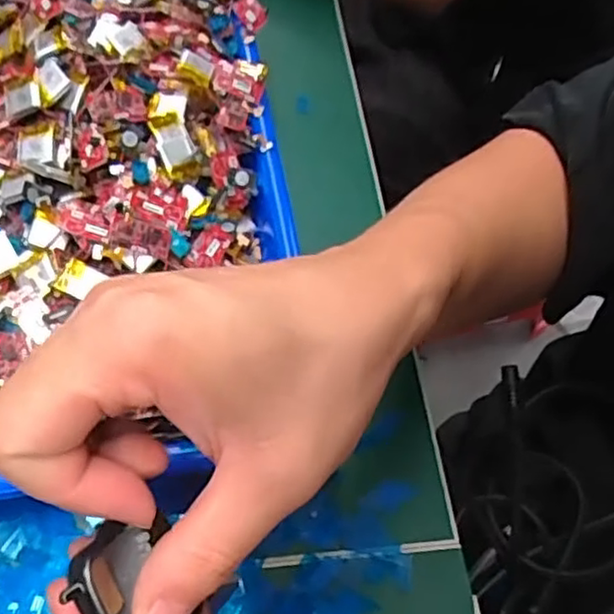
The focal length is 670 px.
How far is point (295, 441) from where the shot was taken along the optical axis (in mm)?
175

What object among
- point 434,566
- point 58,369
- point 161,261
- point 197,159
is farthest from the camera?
point 197,159

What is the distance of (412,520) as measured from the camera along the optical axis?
0.314 metres

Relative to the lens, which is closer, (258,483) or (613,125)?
(258,483)

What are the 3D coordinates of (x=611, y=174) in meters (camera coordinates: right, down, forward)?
(0.131, -0.056, 0.305)

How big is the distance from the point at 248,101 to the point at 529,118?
156mm

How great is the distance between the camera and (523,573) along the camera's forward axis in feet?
1.231

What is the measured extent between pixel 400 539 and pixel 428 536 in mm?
13

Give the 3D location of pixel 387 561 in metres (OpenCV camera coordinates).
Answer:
(0.037, 0.118, 0.302)

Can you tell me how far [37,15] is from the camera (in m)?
0.392

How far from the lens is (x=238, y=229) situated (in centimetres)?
37.4

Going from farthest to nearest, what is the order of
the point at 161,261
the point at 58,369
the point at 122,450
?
the point at 161,261 > the point at 122,450 > the point at 58,369

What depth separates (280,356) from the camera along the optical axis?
173 millimetres

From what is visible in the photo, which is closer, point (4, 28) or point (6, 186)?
point (6, 186)

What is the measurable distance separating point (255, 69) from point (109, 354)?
0.290 metres

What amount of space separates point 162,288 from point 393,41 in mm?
635

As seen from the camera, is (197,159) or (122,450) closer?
(122,450)

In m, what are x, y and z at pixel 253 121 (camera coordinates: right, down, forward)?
(-0.031, -0.105, 0.401)

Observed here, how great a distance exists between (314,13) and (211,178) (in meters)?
0.196

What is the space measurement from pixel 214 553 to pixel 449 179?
20.6 cm

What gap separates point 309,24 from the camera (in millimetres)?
503

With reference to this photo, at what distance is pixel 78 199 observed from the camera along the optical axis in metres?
0.344

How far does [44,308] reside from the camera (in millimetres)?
310
